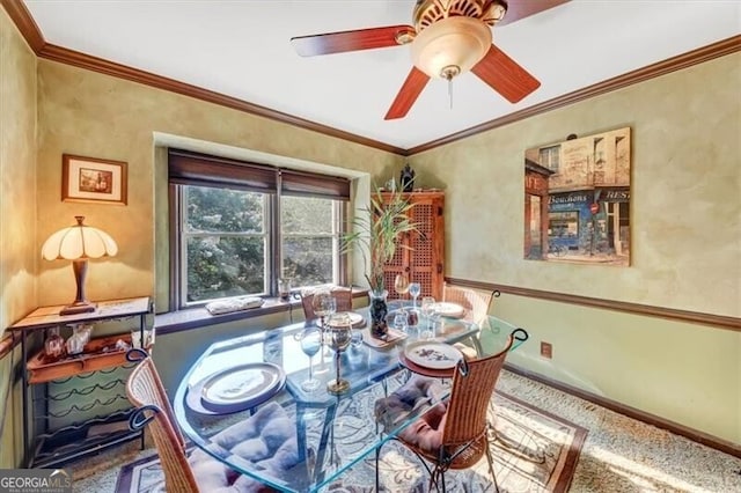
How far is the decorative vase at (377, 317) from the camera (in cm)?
188.9
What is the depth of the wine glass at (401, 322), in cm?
219.4
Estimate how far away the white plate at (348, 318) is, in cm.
212.9
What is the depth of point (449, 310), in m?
2.361
